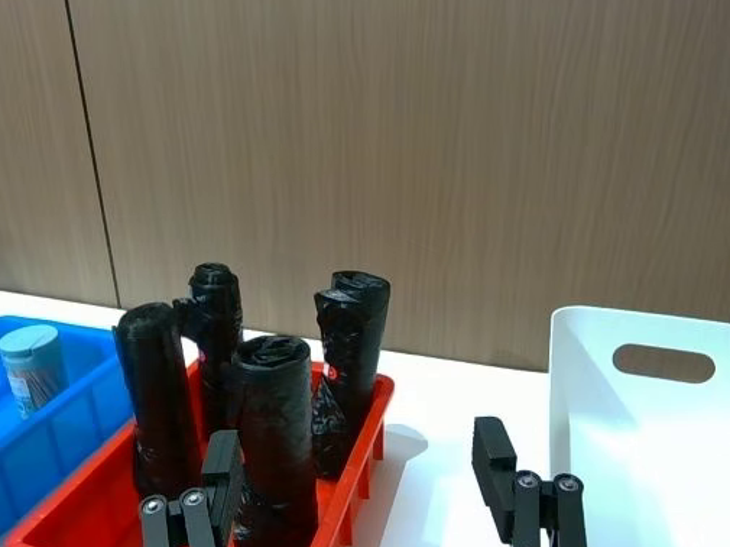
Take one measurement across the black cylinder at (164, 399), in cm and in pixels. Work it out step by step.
Real size ≈ 3.6 cm
Endpoints: (133, 404), (188, 397)
Apparent size = sqrt((188 - 133)^2 + (404 - 397)^2) = 55 px
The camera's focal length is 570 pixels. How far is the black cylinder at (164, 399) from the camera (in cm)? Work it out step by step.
Depth = focal length * real size / apparent size = 570 * 3.6 / 55 = 37.3 cm
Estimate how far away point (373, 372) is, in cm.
44.5
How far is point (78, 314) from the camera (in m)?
0.75
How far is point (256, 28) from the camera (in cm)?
57.7
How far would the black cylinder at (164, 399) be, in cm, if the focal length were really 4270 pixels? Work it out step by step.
Depth = focal length * real size / apparent size = 4270 * 3.6 / 55 = 279.5 cm
